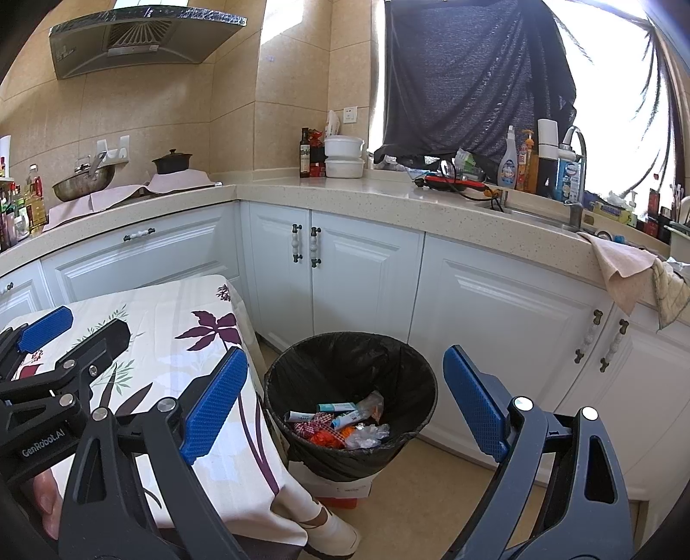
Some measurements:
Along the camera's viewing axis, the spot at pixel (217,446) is 21 cm out.
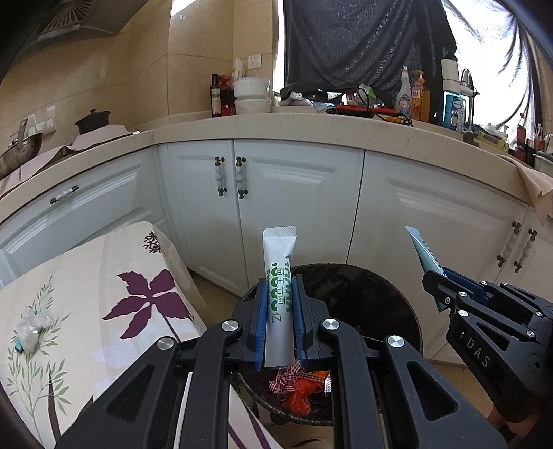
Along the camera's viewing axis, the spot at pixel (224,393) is 5 cm out.
